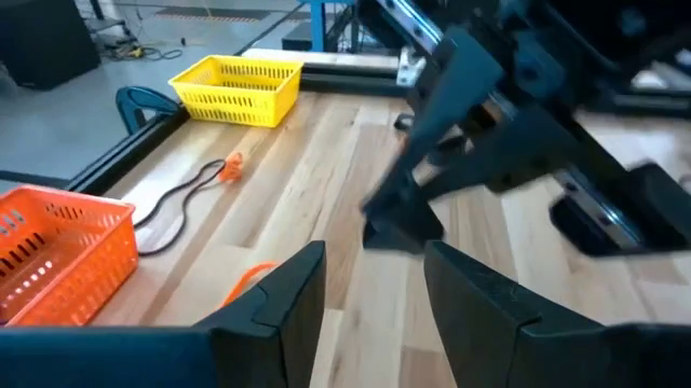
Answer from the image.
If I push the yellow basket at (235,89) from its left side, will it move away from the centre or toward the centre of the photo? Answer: toward the centre
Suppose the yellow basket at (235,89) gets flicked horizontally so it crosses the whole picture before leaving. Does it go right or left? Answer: right
